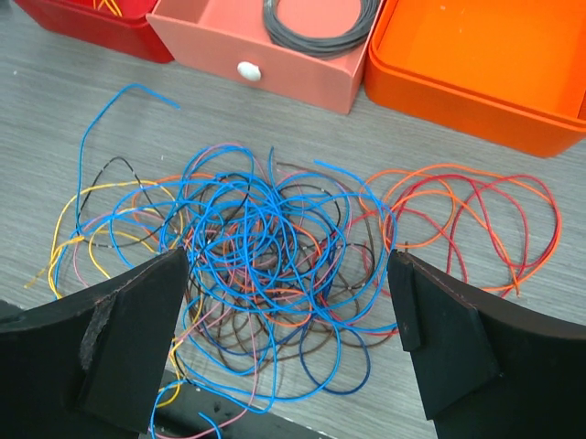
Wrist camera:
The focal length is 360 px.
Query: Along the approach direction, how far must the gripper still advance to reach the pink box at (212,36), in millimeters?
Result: 218mm
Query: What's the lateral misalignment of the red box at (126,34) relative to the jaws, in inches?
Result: 6in to the left
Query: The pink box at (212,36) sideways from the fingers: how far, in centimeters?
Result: 6cm to the left
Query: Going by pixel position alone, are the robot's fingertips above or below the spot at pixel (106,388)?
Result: above
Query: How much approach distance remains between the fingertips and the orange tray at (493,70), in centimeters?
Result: 23cm
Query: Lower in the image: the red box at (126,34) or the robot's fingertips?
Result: the robot's fingertips
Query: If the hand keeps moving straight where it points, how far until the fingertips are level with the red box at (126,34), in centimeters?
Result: 26cm
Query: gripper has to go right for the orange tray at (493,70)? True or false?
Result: true
